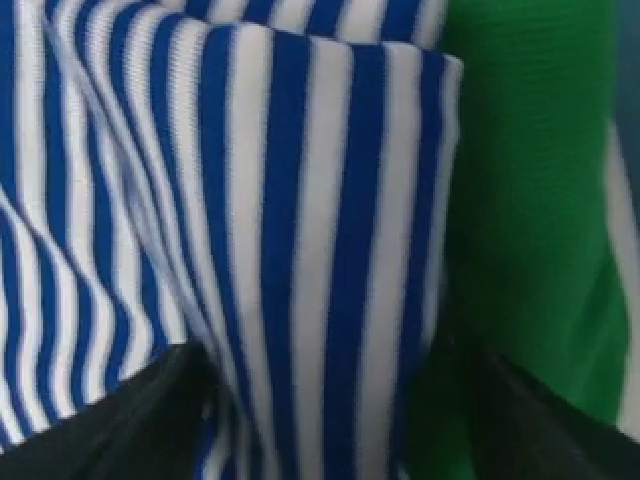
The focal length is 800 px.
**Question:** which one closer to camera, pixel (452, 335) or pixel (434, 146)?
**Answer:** pixel (434, 146)

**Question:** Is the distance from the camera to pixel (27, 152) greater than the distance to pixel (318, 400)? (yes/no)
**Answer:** Yes

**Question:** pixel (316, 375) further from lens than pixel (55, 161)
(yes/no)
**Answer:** No

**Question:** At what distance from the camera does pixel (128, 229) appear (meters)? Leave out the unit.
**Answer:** 0.148

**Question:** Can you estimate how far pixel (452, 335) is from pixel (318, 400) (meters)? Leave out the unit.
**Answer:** 0.029

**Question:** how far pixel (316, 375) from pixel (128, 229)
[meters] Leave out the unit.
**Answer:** 0.047

